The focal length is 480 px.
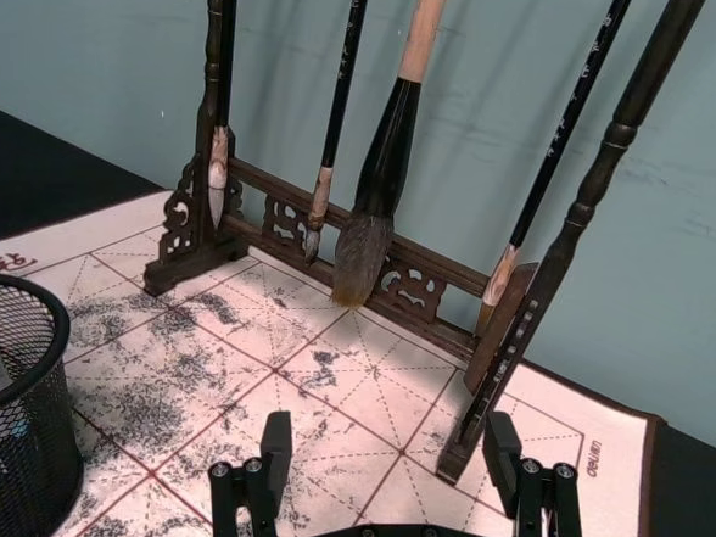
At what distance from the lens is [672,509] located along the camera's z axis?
0.954ft

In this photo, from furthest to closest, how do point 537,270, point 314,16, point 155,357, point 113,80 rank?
point 113,80
point 314,16
point 155,357
point 537,270

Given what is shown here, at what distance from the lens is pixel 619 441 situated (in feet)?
1.092

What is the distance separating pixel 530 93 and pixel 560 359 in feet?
0.682

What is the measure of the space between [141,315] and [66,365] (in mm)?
61

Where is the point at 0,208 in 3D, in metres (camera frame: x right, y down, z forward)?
(-0.311, -0.052, 0.420)

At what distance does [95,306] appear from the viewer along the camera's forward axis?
343 millimetres

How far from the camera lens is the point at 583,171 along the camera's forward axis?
335 millimetres

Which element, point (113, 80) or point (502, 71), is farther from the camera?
point (113, 80)

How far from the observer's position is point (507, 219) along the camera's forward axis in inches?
14.66

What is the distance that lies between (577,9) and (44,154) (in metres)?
0.529

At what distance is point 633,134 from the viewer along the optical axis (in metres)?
0.211

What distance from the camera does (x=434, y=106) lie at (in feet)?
1.205

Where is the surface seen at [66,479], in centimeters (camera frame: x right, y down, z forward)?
(-13.3, 9.6, 21.8)

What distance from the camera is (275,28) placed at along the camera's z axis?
40.3cm

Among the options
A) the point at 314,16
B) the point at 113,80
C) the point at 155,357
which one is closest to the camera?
the point at 155,357

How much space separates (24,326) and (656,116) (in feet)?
1.234

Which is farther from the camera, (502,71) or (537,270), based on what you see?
(502,71)

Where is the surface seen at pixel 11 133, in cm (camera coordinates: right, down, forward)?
(-39.4, -15.4, 55.0)

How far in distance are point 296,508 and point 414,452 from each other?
8.1cm

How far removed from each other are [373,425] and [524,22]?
0.933 ft

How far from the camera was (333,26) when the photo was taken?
1.245 feet

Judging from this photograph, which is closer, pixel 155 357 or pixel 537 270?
pixel 537 270
